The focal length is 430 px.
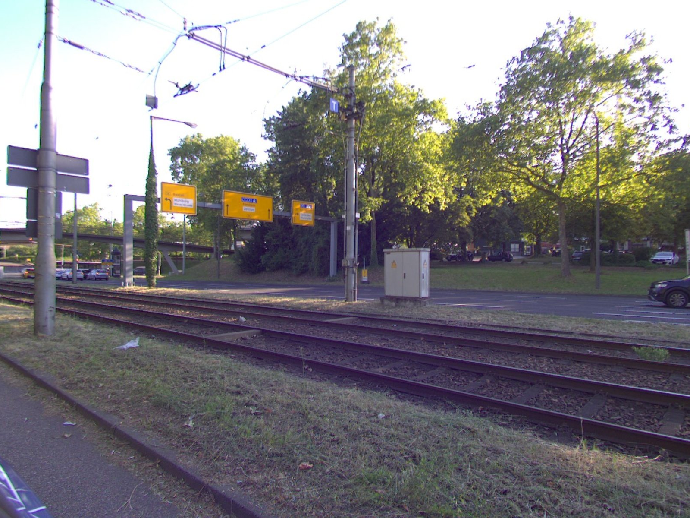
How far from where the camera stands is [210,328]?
35.3ft

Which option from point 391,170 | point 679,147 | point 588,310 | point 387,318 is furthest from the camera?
point 391,170

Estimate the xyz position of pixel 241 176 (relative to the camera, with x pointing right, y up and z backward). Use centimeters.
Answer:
(-1182, 917, -4920)

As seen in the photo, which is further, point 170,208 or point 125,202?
point 170,208

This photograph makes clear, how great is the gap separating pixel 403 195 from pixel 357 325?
1220 inches

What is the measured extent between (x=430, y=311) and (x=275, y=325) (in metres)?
4.32

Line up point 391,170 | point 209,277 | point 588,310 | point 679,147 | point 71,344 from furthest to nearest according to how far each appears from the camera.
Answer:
1. point 209,277
2. point 391,170
3. point 679,147
4. point 588,310
5. point 71,344

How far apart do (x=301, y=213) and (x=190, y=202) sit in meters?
10.0

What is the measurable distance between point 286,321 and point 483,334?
17.0 feet

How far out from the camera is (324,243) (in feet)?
140

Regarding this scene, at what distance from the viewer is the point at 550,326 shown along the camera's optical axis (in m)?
9.81

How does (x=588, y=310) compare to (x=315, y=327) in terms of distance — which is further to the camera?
(x=588, y=310)

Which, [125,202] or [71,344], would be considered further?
[125,202]

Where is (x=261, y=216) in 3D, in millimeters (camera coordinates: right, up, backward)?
(-6605, 3223, -34081)

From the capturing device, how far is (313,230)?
4471 centimetres

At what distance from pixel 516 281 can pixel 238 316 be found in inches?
900

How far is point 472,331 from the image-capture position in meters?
9.80

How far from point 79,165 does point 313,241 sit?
121 ft

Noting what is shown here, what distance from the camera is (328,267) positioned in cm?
4238

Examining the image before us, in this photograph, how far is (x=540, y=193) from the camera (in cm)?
3513

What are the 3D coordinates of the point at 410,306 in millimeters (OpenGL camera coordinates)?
(1974, -1383, -12927)

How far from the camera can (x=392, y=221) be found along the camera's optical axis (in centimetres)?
4474

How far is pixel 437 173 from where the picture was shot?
32243 millimetres
